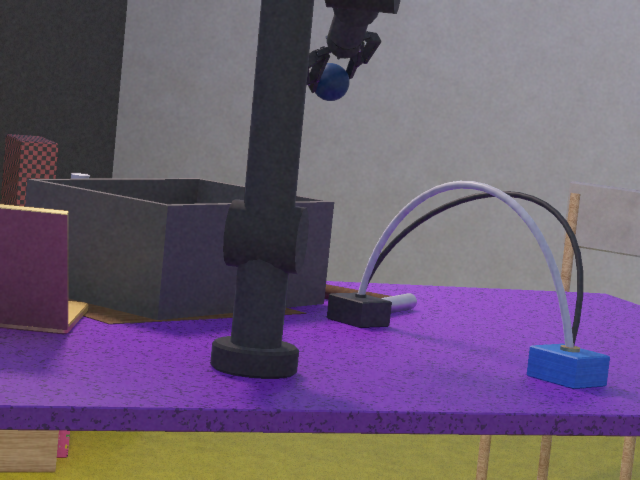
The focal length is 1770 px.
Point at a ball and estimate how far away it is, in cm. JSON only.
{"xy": [333, 83], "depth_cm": 261.4}
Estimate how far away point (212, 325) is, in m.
2.612
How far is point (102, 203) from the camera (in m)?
2.662
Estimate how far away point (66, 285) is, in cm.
236.3
